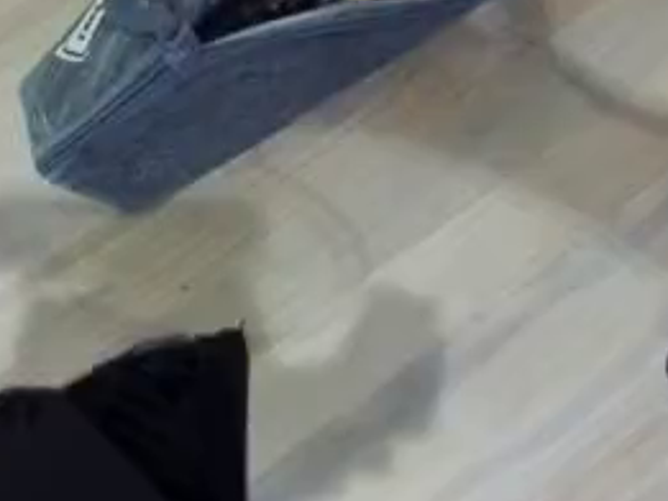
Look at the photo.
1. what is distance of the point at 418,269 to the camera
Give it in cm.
45.4
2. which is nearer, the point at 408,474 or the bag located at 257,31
bag located at 257,31
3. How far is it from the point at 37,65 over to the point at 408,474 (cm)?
25.4
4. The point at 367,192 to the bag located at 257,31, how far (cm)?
12.7
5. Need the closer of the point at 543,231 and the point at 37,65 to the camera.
point at 37,65
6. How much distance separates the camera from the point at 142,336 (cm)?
41.8
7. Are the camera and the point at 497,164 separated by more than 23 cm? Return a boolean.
True
